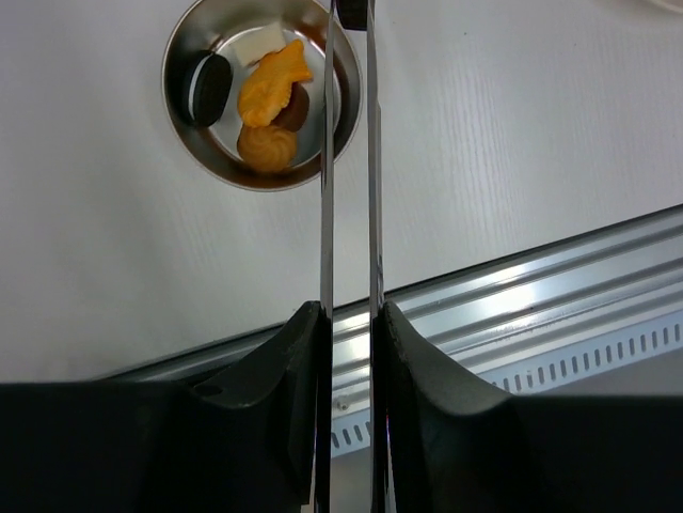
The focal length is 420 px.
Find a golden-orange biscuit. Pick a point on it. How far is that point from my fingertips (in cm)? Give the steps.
Where the fingertips would meet: at (349, 311), depth ≈ 14.9 cm
Golden-orange biscuit: at (267, 90), depth ≈ 26.8 cm
Forward = object depth − fingertip depth = 26.8 − 14.9 = 11.9 cm
Right of the fingertips ≈ -5.2 cm
Down from the fingertips ≈ -12.7 cm
Distance = √(forward² + right² + down²) = √(11.9² + (-5.2)² + (-12.7)²) = 18.2 cm
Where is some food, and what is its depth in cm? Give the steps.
Position in the image: (267, 40)
Opposite edges: (253, 31), (265, 54)
Size in pixels = √((265 − 253)² + (54 − 31)²) = 26 px
Physical size ≈ 1.8 cm
Distance = focal length × physical size ÷ size in pixels = 420 × 1.8 ÷ 26 = 29.1 cm
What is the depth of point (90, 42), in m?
0.28
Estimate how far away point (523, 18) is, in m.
0.30
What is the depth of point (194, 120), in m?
0.26
